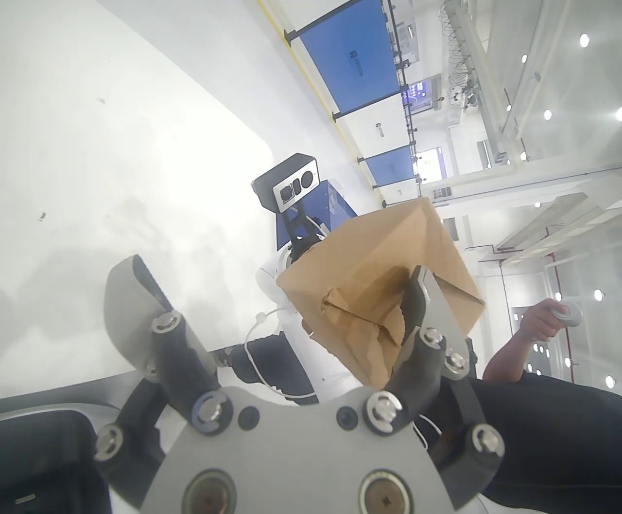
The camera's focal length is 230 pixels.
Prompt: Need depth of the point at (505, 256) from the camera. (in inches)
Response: Maybe 253.6in.

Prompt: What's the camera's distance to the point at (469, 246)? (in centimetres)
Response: It's 668.1cm away.

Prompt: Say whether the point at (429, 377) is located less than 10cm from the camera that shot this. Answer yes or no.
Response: Yes.

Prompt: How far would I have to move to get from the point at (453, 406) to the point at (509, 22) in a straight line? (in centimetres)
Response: approx 681.4cm

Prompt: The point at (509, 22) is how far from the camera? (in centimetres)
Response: Roughly 366.1cm from the viewpoint.

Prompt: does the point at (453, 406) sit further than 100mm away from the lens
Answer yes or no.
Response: No.

